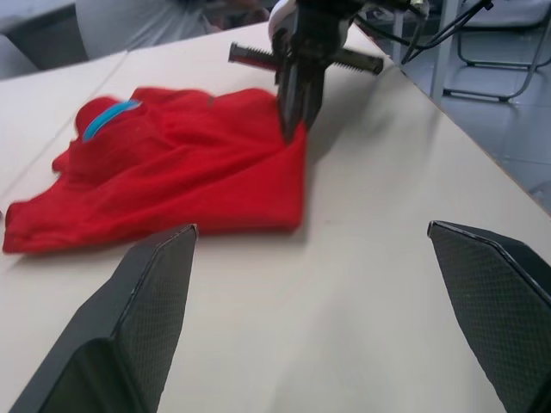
how far away is the spot at (35, 25) from the camera in this shot
Tell me briefly.
Answer:
Estimated at 86.2 cm.
Which object, the spot at (517, 190) or the spot at (114, 283), has more distance to the camera? Tell me briefly.
Answer:
The spot at (517, 190) is more distant.
Determine whether the spot at (412, 122) is located at a distance greater than 10 cm from the camera.
Answer:
yes
Of the two, the spot at (169, 136) and the spot at (135, 280), which one is farther back? Tell me briefly.
Answer:
The spot at (169, 136), by depth.
Kindly provide the distance between the spot at (35, 25) and the spot at (135, 280). Tell me briefly.
Answer:
Approximately 110.3 cm.
The spot at (536, 331) is how far from the camera? Tell me briefly.
Answer:
I'd estimate 6.0 cm.
